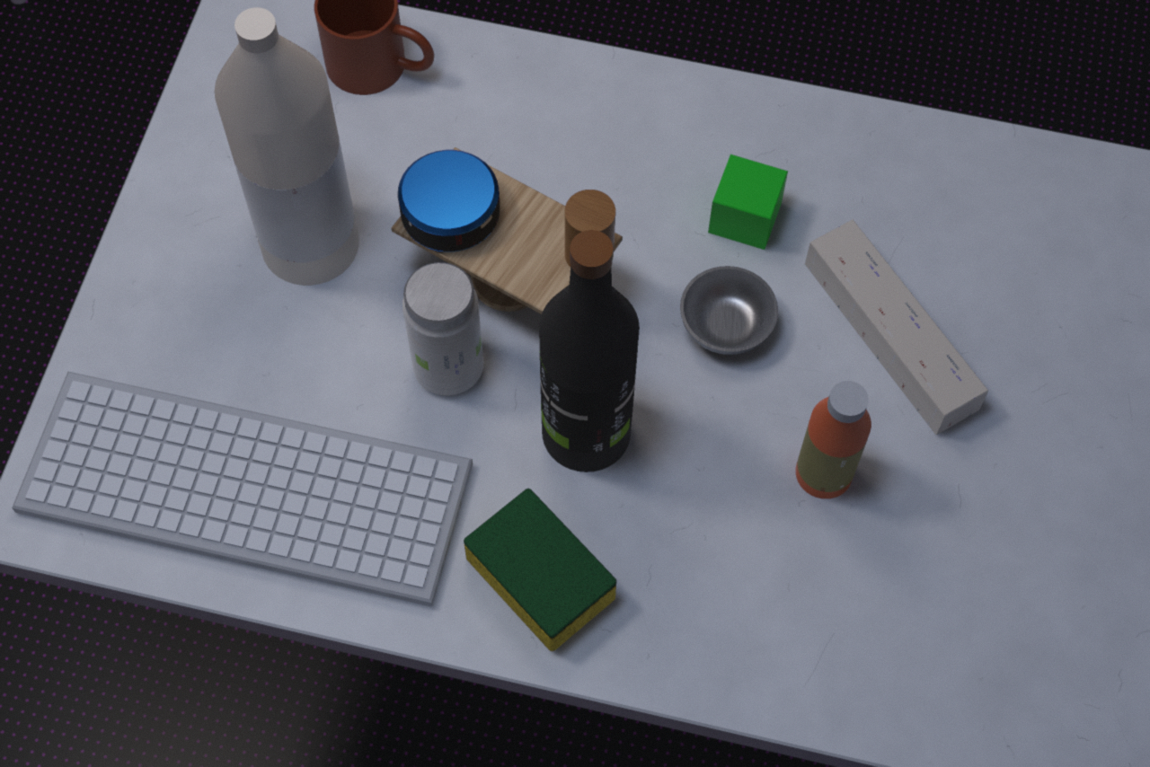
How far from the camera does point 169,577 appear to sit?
4.627ft

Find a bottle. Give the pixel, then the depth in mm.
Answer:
[287,153], 1352 mm

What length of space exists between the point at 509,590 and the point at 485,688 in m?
0.753

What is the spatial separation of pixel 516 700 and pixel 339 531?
0.728m

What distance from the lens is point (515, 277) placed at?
1.446 m

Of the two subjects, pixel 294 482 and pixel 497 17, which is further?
pixel 497 17

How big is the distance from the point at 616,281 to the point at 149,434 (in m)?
0.425

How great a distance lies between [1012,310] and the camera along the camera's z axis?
5.011 feet

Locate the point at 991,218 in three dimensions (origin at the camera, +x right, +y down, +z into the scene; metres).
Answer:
(0.378, -0.150, 1.570)

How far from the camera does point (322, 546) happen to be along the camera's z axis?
1.405m

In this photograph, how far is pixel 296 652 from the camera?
2.105 m

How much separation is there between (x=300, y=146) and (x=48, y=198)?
3.825 feet

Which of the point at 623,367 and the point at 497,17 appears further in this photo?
the point at 497,17

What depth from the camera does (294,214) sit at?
1.429m

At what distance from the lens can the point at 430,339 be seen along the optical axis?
1389 millimetres

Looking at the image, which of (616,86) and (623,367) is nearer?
(623,367)

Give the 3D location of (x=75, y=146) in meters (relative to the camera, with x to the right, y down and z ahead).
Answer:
(-0.703, -0.333, 2.434)

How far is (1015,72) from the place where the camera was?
2502 millimetres

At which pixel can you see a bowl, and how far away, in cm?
[729,310], 152.1 cm
